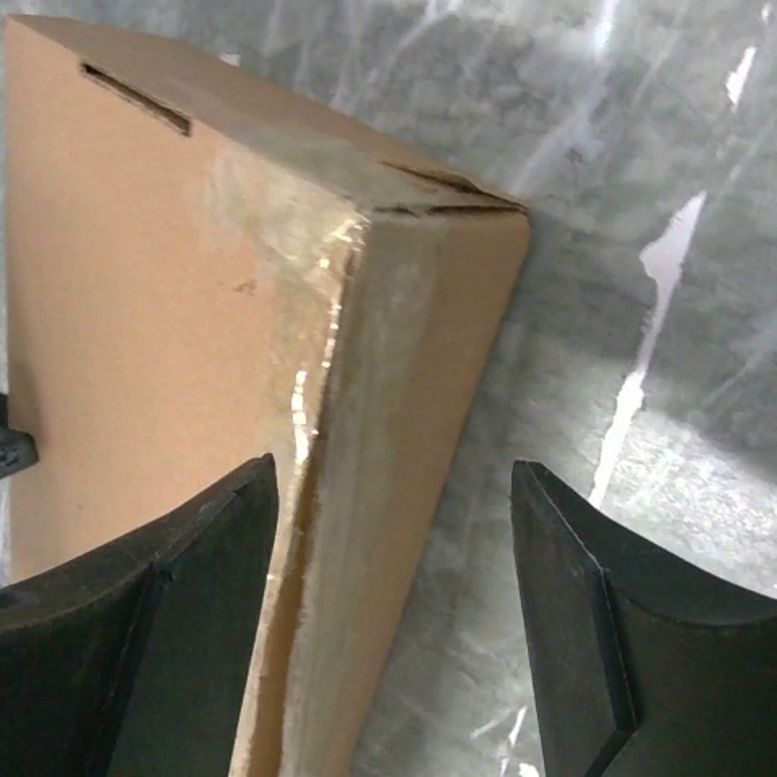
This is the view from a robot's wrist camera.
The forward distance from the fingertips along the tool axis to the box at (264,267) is 0.039 metres.
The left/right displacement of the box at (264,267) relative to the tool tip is 0.030 metres left.
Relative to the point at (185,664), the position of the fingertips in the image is higher.
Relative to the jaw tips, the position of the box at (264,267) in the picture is higher.
